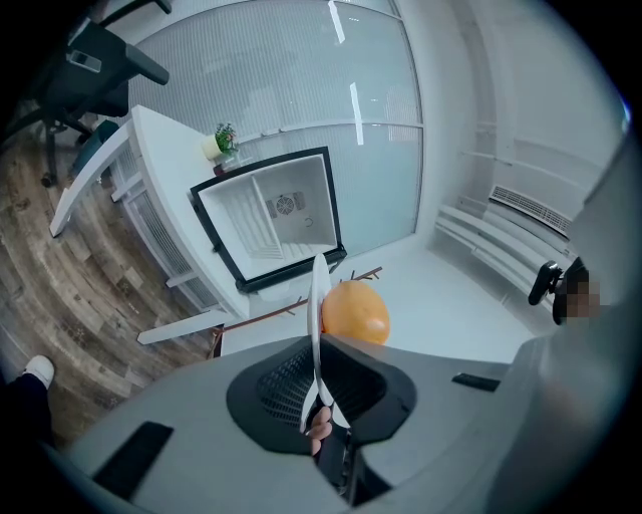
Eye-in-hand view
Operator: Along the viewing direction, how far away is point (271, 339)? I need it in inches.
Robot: Roughly 43.7 inches
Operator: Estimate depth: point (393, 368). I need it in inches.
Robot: Roughly 2.2 inches
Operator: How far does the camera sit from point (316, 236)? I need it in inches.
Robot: Roughly 28.4 inches
